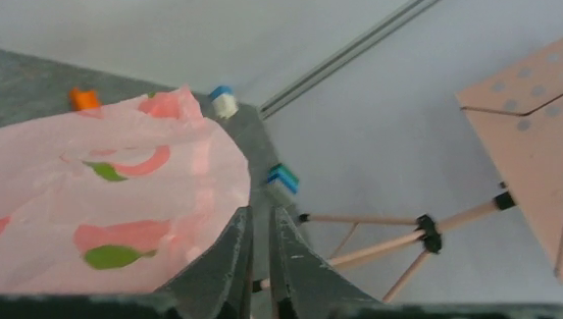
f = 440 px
[request] Say how far the point at <263, 10> is from the point at <494, 184>. Use centimeters. Reply in plain English.
[reply] Going straight from the point at <263, 10> to the point at <494, 184> covers 53.6 centimetres.
[request] What depth does the camera see the point at <551, 285> at (centimeters)? Reply in plain English.
[reply] From the look of it, the point at <551, 285> is 76.7 centimetres from the camera.
[request] depth of the point at <263, 10>
Use centimeters. Reply in plain English.
[reply] The point at <263, 10> is at a depth of 76.3 centimetres.
[request] What's the range from the camera to the point at <240, 288> (centimeters)? Reply in plain English.
[reply] From the look of it, the point at <240, 288> is 7.8 centimetres from the camera.
[request] the depth at the point at <494, 184> (centimeters)? Reply in plain English.
[reply] The point at <494, 184> appears at a camera distance of 84.5 centimetres.
[request] From where the camera sits, does the point at <461, 188> lie nearer than the point at <540, 66>? (yes/no)
[reply] no
[request] What depth would a depth sensor at the camera report for the point at <265, 217> (centimeters)? Reply in plain English.
[reply] The picture puts the point at <265, 217> at a depth of 12.6 centimetres.
